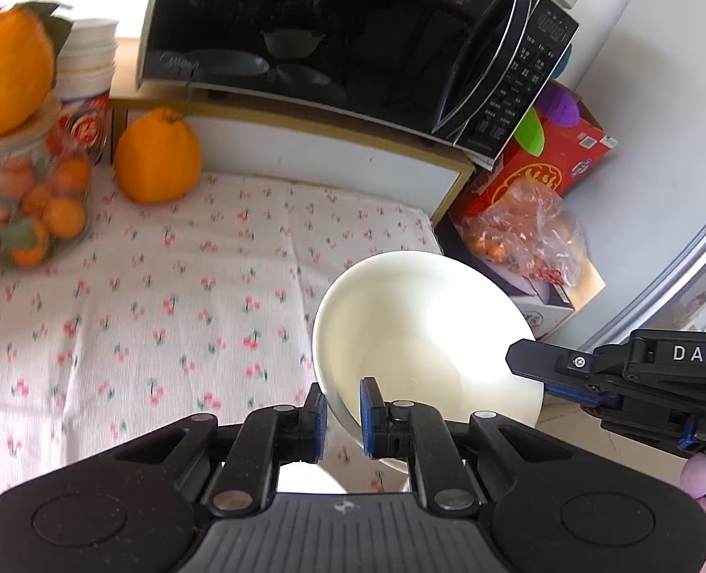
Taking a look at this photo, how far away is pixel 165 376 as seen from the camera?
9.75 inches

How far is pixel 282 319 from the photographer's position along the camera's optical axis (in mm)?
324

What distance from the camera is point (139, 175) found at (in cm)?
30.7

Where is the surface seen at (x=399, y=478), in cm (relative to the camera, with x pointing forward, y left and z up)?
(26.6, -3.8, -15.0)

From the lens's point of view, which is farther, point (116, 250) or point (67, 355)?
point (116, 250)

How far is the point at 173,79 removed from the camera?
29.6 cm

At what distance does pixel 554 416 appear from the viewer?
826 millimetres

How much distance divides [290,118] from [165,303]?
26.5cm

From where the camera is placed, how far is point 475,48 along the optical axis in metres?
0.35

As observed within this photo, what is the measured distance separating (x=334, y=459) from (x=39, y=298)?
27.4cm

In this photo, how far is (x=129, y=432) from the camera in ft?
0.69

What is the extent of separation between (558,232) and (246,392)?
24.42 inches

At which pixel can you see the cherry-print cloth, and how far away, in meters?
[169, 303], 0.287 meters

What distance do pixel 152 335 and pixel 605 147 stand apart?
2.603 feet

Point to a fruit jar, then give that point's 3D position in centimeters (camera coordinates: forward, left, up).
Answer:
(28, 213), at (22.1, 27.0, 6.6)

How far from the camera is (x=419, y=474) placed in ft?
0.22

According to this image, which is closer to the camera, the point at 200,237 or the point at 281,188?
the point at 200,237

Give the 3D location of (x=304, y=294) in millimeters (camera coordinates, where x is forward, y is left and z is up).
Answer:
(350, 46, -8)

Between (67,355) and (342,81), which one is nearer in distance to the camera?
(67,355)
